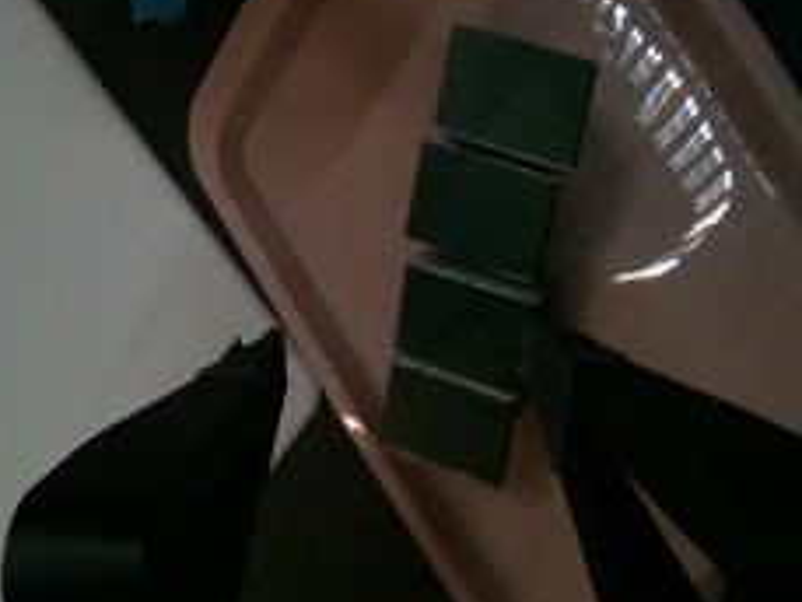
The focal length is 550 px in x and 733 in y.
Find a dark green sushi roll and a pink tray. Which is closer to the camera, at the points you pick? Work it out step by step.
Dark green sushi roll: at (478, 253), depth ≈ 15.4 cm
Pink tray: at (572, 572), depth ≈ 19.3 cm
Compare the depths: 15.4 < 19.3
Closer to the camera: dark green sushi roll
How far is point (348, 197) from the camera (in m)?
0.194
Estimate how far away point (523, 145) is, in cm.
14.8
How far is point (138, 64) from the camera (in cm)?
20.9
